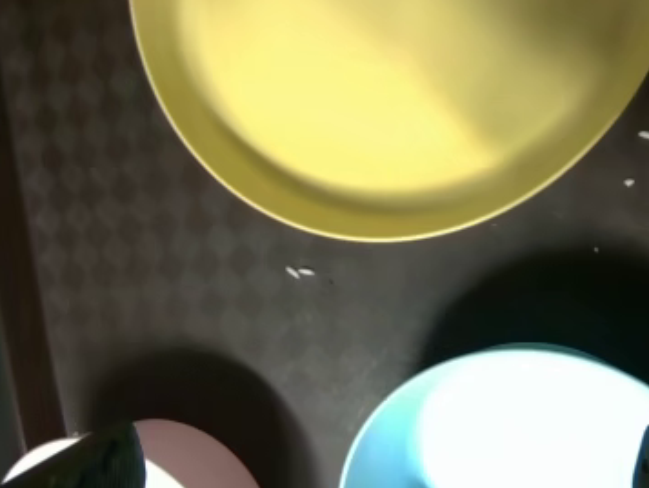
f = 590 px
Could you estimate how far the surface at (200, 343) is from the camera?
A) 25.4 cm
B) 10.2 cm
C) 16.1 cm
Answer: A)
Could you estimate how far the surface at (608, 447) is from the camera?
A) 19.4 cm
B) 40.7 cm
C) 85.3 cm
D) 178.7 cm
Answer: A)
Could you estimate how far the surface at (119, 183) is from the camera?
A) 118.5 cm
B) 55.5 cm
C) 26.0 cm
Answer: C)
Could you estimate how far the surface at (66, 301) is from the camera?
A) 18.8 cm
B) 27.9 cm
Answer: B)
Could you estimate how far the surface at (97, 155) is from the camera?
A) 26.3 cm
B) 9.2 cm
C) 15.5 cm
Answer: A)
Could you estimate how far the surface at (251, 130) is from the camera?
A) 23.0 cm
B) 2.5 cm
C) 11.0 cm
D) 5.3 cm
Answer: A)
